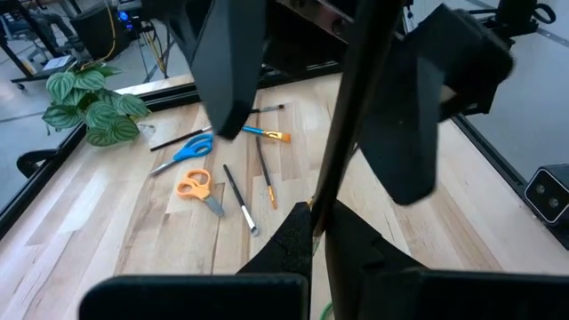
* **farther object (pixel [248, 209] | pixel [415, 246]):** Pixel [248, 209].
* **range to pixel [542, 269]:** 26.7 cm.
* **camera range to pixel [226, 247]:** 35.4 cm.
